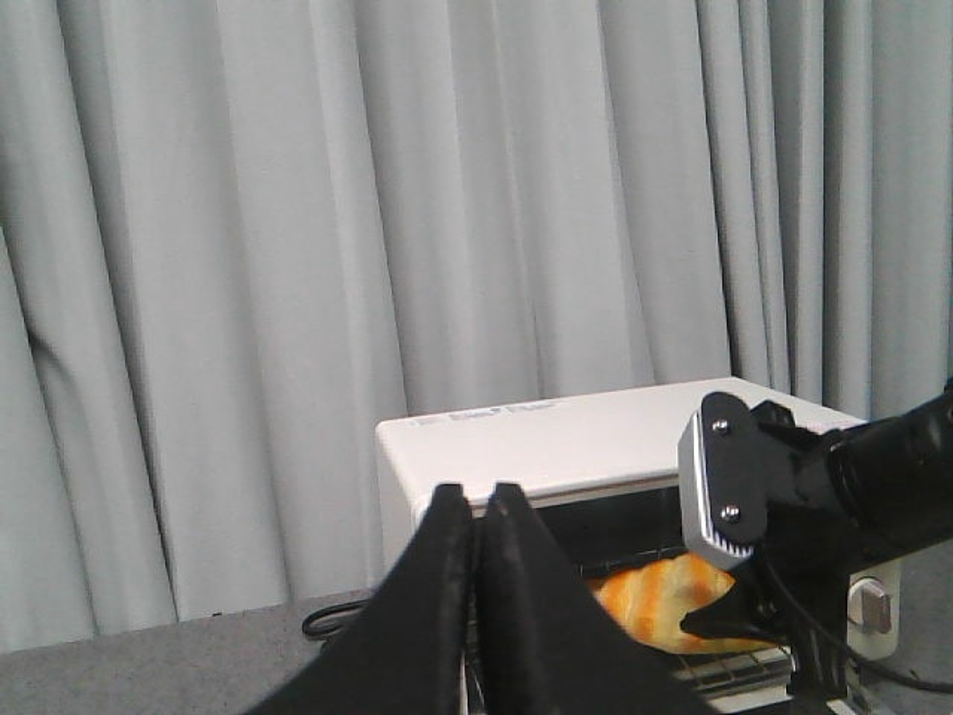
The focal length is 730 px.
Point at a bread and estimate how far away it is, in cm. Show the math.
Pixel: (649, 599)
Endpoints: (682, 556), (682, 653)
Size in pixels = 653 - 556 = 97 px
Real size ≈ 6.2 cm
Distance = focal length × real size / size in pixels = 730 × 6.2 / 97 = 46.7 cm
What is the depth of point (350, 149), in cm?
69.2
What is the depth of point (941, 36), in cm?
85.0
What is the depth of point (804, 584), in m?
0.33
